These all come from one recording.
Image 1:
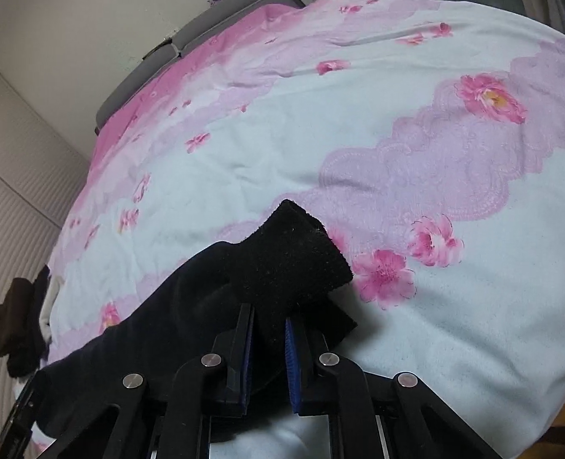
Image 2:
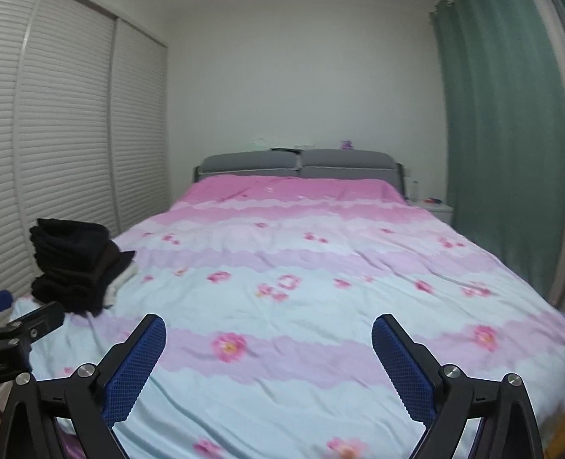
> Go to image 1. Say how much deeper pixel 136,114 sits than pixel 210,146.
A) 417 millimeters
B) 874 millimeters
B) 874 millimeters
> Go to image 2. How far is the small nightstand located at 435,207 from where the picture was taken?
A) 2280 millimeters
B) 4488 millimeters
A) 2280 millimeters
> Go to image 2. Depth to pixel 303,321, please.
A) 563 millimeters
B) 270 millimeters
A) 563 millimeters
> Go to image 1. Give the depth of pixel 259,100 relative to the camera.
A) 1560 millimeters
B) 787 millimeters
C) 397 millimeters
C) 397 millimeters
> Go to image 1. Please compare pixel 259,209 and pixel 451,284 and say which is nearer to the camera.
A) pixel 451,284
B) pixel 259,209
A) pixel 451,284
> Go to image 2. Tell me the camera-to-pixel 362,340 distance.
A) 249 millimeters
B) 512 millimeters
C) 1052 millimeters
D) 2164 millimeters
B) 512 millimeters
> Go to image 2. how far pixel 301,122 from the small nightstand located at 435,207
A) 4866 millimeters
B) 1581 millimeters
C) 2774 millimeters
B) 1581 millimeters
